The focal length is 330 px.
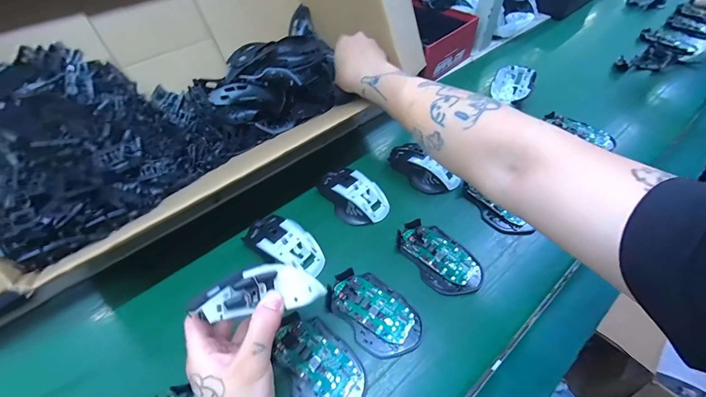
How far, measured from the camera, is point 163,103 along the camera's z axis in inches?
19.57

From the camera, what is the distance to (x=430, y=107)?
0.352 metres

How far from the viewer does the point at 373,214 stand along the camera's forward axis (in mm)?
466

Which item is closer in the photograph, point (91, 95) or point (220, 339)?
point (220, 339)

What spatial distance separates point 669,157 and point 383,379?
23.65 inches

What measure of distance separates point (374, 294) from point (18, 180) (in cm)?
38.3

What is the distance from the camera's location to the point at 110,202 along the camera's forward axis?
0.352 m

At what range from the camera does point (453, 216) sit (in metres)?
0.484

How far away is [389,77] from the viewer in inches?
15.72

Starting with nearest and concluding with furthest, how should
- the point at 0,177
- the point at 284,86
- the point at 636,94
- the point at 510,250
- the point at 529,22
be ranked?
the point at 0,177 < the point at 510,250 < the point at 284,86 < the point at 636,94 < the point at 529,22

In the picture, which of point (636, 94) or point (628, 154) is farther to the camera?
point (636, 94)

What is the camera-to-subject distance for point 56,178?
0.342 metres

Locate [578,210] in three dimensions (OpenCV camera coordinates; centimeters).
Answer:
(17.2, 0.9, 25.1)

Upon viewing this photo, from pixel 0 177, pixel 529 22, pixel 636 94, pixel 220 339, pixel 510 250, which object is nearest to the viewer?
pixel 220 339

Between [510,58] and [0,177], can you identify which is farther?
[510,58]

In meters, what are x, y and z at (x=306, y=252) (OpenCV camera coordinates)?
(-0.060, 0.069, 0.425)

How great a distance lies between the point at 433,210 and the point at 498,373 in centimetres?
22.6

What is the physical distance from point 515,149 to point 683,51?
86.4cm

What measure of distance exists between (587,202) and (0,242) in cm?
49.7

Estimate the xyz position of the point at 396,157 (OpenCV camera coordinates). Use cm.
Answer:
(7.1, -6.7, 53.5)

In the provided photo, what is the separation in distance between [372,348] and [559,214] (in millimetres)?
233

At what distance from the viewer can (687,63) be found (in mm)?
746

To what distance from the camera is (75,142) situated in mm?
378
